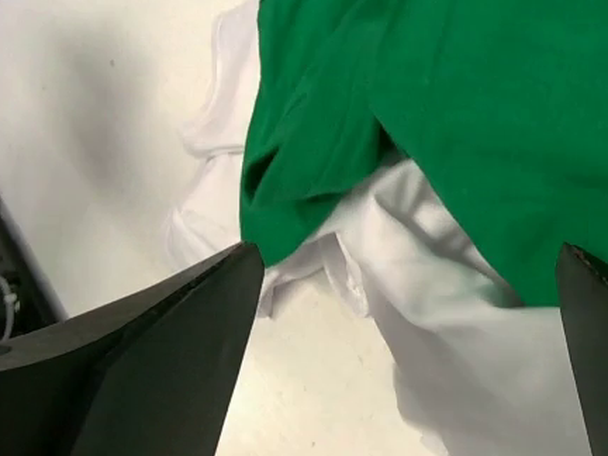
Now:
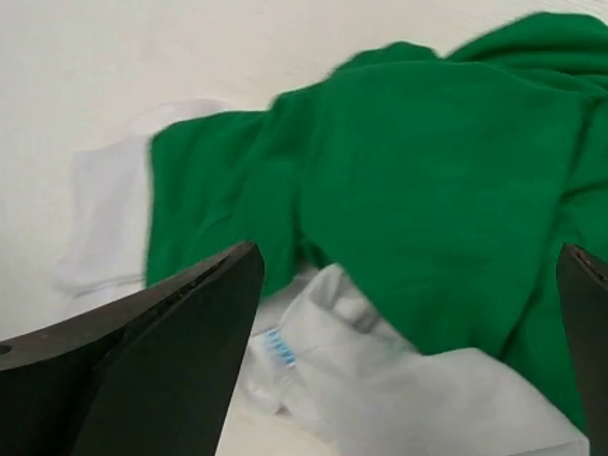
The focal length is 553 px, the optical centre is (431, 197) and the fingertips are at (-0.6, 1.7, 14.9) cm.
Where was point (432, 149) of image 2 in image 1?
[560, 10]
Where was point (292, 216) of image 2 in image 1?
[371, 94]
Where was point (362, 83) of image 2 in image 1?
out of view
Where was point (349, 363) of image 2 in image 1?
[405, 294]
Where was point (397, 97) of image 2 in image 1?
out of view
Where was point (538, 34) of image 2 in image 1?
out of view
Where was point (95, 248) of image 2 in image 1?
[216, 113]
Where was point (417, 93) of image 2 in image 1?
out of view
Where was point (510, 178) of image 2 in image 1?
out of view
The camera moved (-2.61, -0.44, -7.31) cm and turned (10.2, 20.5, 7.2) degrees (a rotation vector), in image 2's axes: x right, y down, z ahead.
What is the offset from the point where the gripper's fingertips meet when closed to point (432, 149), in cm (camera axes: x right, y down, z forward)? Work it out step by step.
Same point in image 1: (560, 10)
Lens distortion: small
Without the rotation = (560, 10) rotated by (-10.2, -20.5, -7.2) degrees = (341, 115)
Shift in x = 341 - 432 = -91 px
Pixels from centre = 341 - 431 = -90 px
Depth = (focal length × move right - pixels from centre × move ahead) / shift = (553 × (-2.61) - (-90) × (-7.31)) / (-91) = (-1443.33 - 657.9) / (-91) = -2101.23 / (-91) = 23.1 cm
Right of the camera = (x - centre x) × depth / focal length = (432 - 431) × 23.1 / 553 = 0.0 cm
Down from the camera = (y - centre y) × depth / focal length = (149 - 197) × 23.1 / 553 = -2.0 cm
From the fingertips = (right, down, depth) - fingertips = (0.0, -2.0, 23.1) - (-0.6, 1.7, 14.9) = (0.6, -3.7, 8.2) cm
Between the fingers? no
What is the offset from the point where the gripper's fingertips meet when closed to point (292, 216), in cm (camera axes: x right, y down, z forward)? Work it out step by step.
Same point in image 1: (371, 94)
Lens distortion: small
Without the rotation = (371, 94) rotated by (-10.2, -20.5, -7.2) degrees = (148, 211)
Shift in x = 148 - 292 = -144 px
Pixels from centre = 148 - 431 = -283 px
Depth = (focal length × move right - pixels from centre × move ahead) / shift = (553 × (-2.61) - (-283) × (-7.31)) / (-144) = (-1443.33 - 2068.73) / (-144) = -3512.06 / (-144) = 24.4 cm
Right of the camera = (x - centre x) × depth / focal length = (292 - 431) × 24.4 / 553 = -6.1 cm
Down from the camera = (y - centre y) × depth / focal length = (216 - 197) × 24.4 / 553 = 0.8 cm
From the fingertips = (right, down, depth) - fingertips = (-6.1, 0.8, 24.4) - (-0.6, 1.7, 14.9) = (-5.5, -0.9, 9.5) cm
Between the fingers? no
